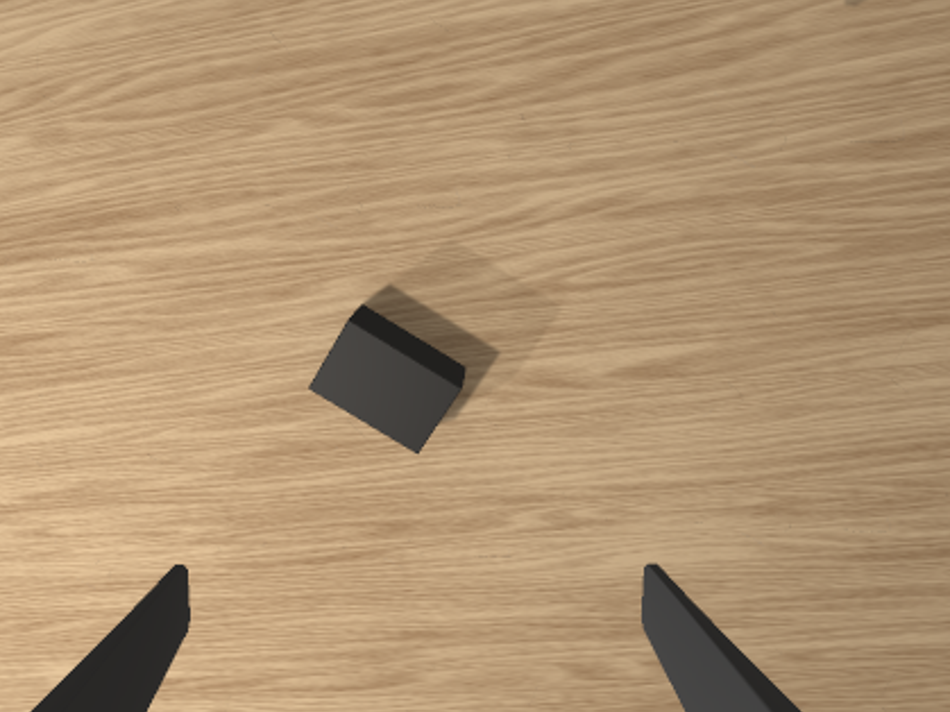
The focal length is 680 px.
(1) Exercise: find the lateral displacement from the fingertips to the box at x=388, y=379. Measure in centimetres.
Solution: About 1.8 centimetres to the left.
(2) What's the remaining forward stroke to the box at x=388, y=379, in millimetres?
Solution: The box at x=388, y=379: 268 millimetres.
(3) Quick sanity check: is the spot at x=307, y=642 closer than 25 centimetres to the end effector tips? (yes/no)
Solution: No.
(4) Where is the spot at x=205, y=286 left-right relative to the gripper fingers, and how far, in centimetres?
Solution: Close to 14.3 centimetres to the left.
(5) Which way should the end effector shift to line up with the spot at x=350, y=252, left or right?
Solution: From what I can see, left.
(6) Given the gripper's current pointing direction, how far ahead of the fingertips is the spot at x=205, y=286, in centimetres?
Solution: That'd be 31.9 centimetres.
